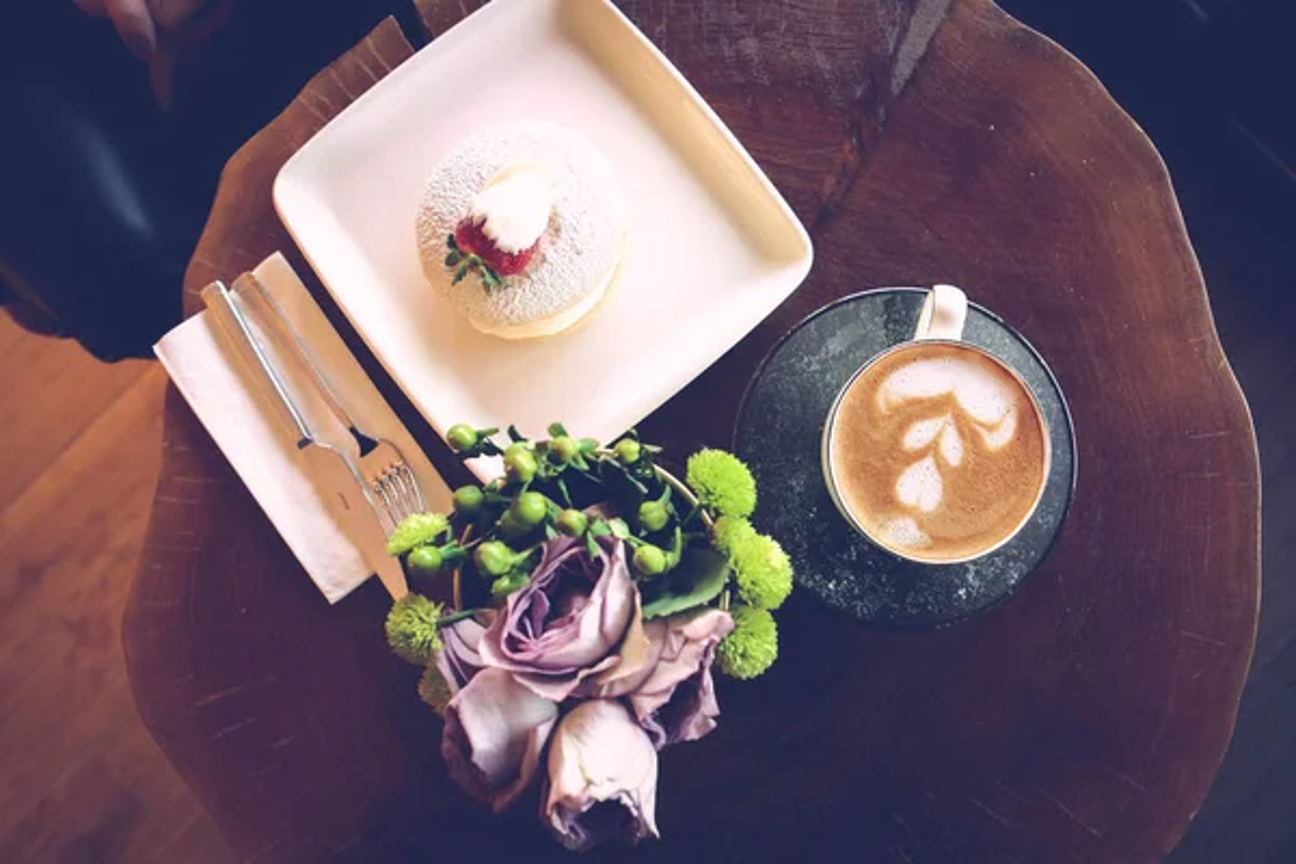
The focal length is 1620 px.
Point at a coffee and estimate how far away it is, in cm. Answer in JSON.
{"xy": [938, 452], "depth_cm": 68.1}
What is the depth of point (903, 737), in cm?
74.0
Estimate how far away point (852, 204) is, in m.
0.752
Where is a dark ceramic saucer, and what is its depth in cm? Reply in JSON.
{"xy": [808, 500], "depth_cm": 72.0}
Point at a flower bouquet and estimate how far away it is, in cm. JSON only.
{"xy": [586, 618], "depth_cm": 53.5}
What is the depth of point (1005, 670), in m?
0.742
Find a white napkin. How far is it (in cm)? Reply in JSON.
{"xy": [275, 435], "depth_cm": 73.5}
